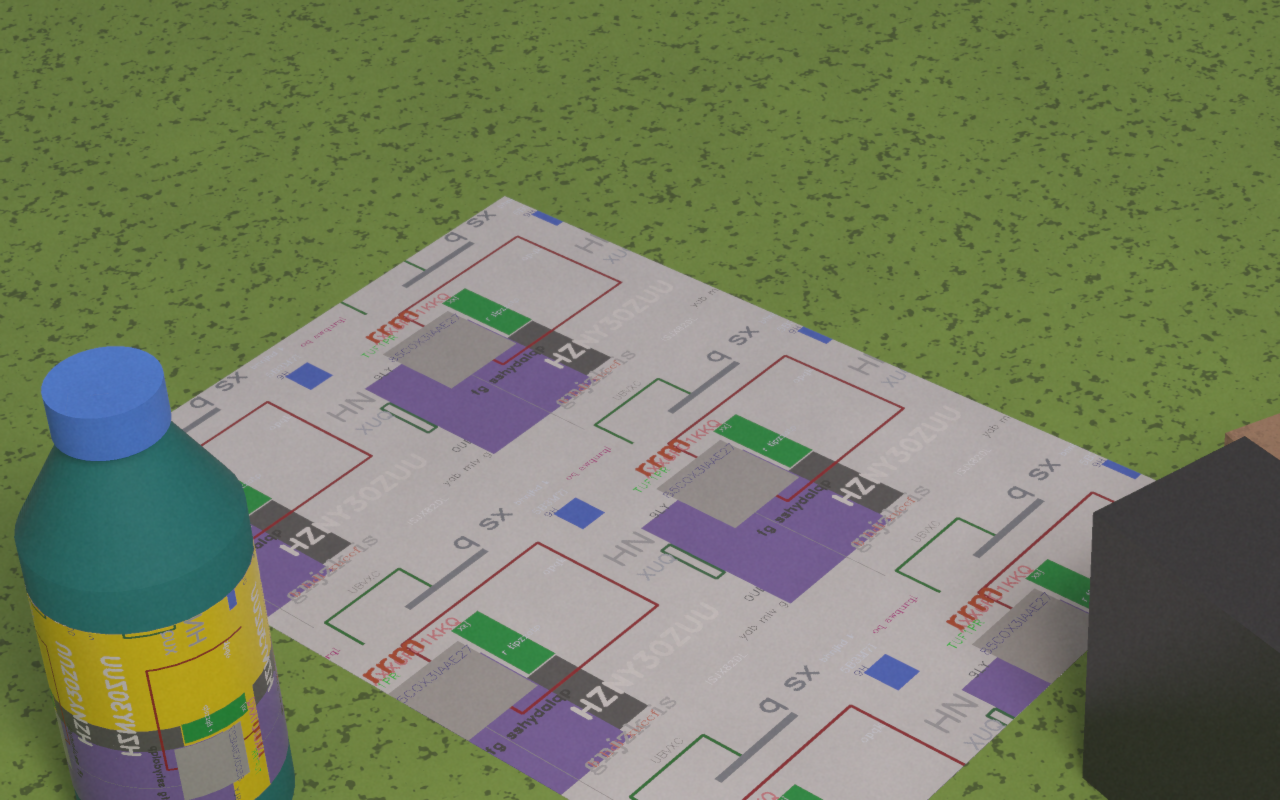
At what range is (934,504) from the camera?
2.933ft

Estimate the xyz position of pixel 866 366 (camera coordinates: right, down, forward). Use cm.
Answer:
(7.3, -1.1, 95.2)

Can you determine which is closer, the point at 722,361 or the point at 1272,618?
the point at 1272,618

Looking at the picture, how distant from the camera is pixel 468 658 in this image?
0.85 m

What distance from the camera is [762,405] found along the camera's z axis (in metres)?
0.94

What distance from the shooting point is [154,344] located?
38.84 inches

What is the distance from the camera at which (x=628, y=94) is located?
1.10 m

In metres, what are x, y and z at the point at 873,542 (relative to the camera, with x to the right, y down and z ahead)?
(0.069, 0.042, 0.881)

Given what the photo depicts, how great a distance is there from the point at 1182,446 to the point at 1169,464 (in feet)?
0.03

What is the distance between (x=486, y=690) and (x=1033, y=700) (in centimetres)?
15.3

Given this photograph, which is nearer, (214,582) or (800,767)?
(214,582)

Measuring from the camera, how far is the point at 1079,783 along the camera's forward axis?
0.80 m

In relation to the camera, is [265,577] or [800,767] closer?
[800,767]

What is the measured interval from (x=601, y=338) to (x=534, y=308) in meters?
0.03

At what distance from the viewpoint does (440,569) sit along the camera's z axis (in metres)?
0.88

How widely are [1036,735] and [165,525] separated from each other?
24.6cm

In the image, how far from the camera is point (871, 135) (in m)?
1.06
